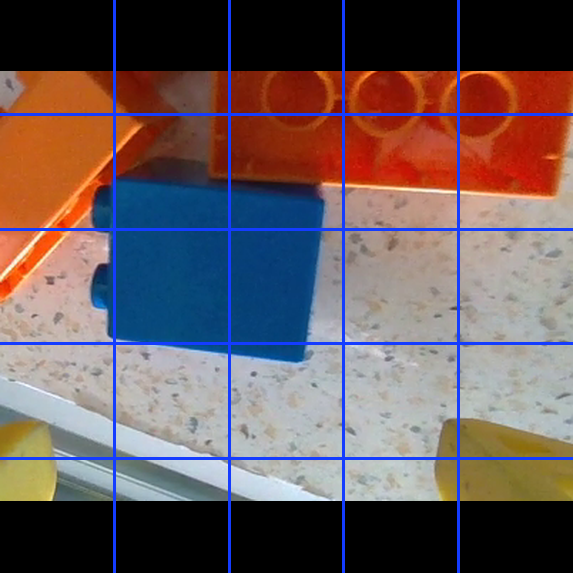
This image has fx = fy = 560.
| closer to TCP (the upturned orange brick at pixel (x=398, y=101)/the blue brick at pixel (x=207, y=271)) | The blue brick. |
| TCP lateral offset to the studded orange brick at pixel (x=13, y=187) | Left 0.042 m. |
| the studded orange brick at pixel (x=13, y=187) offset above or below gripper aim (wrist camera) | Up 0.036 m. |
